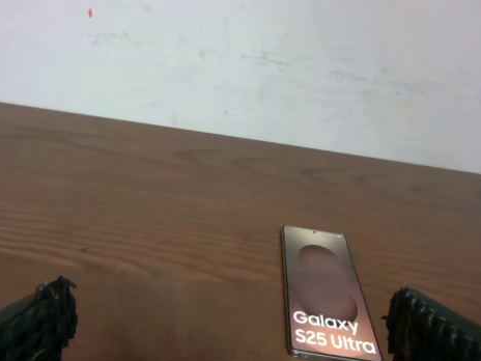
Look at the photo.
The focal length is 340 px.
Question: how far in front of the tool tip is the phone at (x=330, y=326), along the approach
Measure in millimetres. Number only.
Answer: 142

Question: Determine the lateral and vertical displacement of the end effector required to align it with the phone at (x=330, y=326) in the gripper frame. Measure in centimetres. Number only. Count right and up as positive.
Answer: 8.7, -16.9

